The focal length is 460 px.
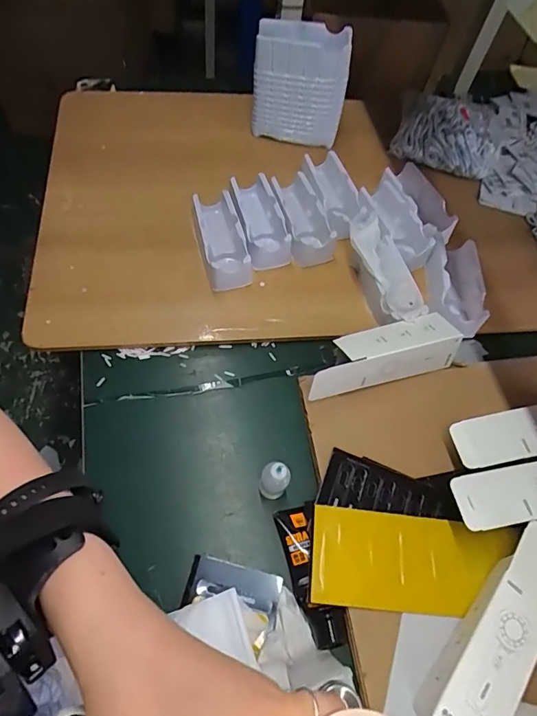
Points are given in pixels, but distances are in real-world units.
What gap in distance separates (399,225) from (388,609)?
24.77 inches

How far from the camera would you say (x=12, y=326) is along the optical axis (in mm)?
1396

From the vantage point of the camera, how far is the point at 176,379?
2.209ft

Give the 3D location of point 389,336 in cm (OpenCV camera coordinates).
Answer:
(17.0, -3.0, 64.9)

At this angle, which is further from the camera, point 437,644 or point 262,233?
point 262,233

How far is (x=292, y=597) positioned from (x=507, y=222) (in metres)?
0.78

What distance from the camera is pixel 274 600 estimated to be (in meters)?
0.54

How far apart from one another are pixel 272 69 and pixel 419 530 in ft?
2.52

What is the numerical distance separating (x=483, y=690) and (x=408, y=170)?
0.80 metres

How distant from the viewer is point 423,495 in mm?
594

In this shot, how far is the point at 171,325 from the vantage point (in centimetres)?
73.3

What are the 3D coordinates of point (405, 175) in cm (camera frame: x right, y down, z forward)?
(26.0, -34.6, 87.5)

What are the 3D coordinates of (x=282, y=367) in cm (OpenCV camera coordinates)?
(2.1, 1.4, 70.0)

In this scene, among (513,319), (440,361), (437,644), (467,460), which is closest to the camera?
(437,644)

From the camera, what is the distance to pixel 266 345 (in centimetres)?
71.2

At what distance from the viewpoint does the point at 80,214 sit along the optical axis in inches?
32.12

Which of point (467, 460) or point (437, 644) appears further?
point (467, 460)

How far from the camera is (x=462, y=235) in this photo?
87.6 centimetres

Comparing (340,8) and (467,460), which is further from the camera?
(340,8)

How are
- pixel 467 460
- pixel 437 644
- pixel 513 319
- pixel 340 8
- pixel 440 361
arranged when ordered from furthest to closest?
pixel 340 8 → pixel 513 319 → pixel 440 361 → pixel 467 460 → pixel 437 644

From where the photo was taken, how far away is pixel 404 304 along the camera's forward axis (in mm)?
694

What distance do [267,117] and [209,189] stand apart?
0.581 feet

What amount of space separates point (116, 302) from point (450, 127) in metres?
0.74
